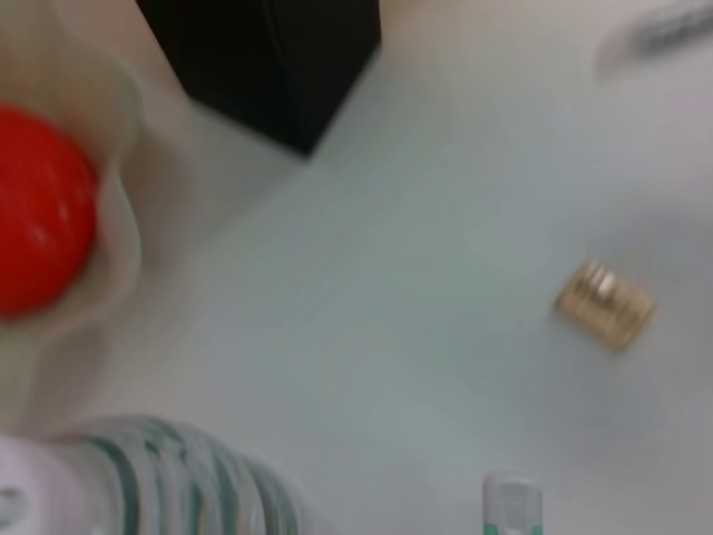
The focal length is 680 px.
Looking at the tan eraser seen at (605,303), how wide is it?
It measures about 0.031 meters.

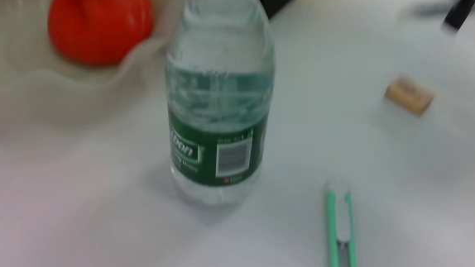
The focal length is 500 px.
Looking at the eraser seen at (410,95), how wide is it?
It measures about 0.034 meters.

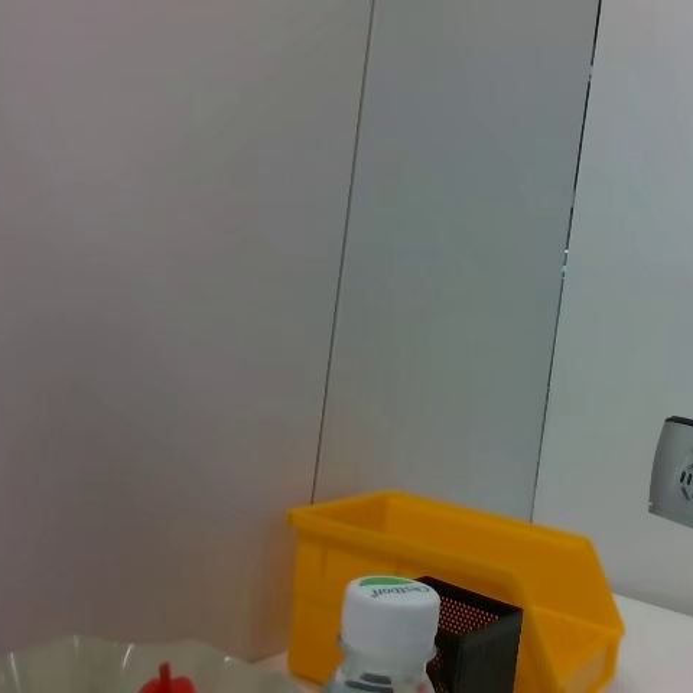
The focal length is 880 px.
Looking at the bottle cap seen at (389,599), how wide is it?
It measures about 0.030 meters.

